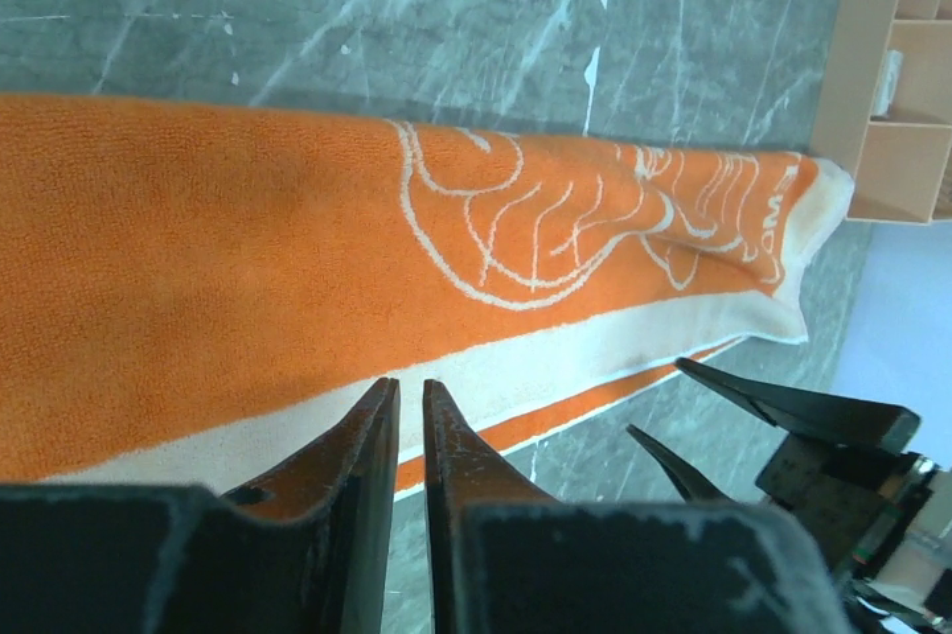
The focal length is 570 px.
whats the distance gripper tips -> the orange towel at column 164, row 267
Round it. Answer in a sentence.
The fingertips are 10 cm from the orange towel at column 164, row 267.
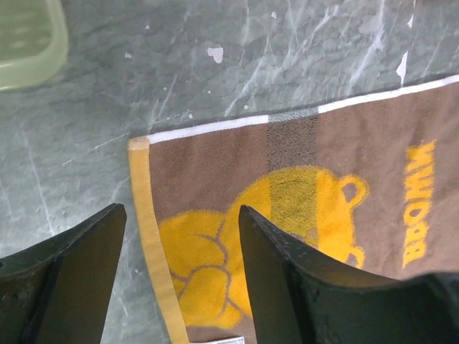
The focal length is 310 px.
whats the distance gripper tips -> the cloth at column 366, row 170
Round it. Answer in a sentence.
The fingertips are 23 cm from the cloth at column 366, row 170.
